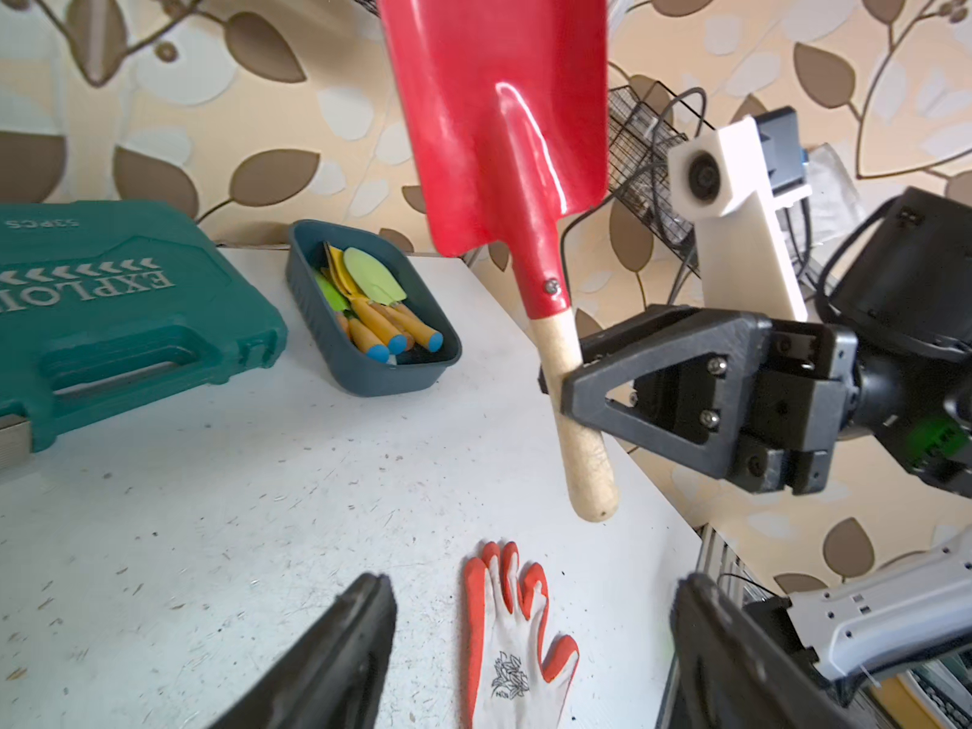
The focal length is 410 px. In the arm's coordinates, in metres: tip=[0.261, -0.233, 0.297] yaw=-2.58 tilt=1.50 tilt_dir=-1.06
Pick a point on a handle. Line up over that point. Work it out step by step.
Handle: at (429, 338)
Where the gripper would land: below the image
Offset right in the image: about -0.023 m
Offset up in the image: about 0.393 m
Image right, in the arm's axes = (cos(yaw), sin(yaw)) = (cos(-2.58), sin(-2.58)) = (-0.846, -0.533)
Image up, in the arm's axes = (-sin(yaw), cos(yaw)) = (0.533, -0.846)
Move = offset right * image right + offset up * image up = -0.023 * (-0.846, -0.533) + 0.393 * (0.533, -0.846) = (0.229, -0.320) m
Target = tip + move = (0.261, -0.233) + (0.229, -0.320) = (0.490, -0.553) m
Distance to move = sqrt(0.229^2 + (-0.320)^2) = 0.393 m
Lined up already (within 0.02 m)? 0.393 >= 0.02, so no
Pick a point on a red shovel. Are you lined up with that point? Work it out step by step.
Red shovel: at (497, 64)
Where the gripper would land: below the image
Offset right in the image: about -0.066 m
Offset up in the image: about 0.109 m
Image right, in the arm's axes = (cos(yaw), sin(yaw)) = (cos(-2.58), sin(-2.58)) = (-0.846, -0.533)
Image up, in the arm's axes = (-sin(yaw), cos(yaw)) = (0.533, -0.846)
Move = offset right * image right + offset up * image up = -0.066 * (-0.846, -0.533) + 0.109 * (0.533, -0.846) = (0.114, -0.057) m
Target = tip + move = (0.261, -0.233) + (0.114, -0.057) = (0.375, -0.290) m
Distance to move = sqrt(0.114^2 + (-0.057)^2) = 0.127 m
Lined up (within 0.02 m)? 0.127 >= 0.02, so no
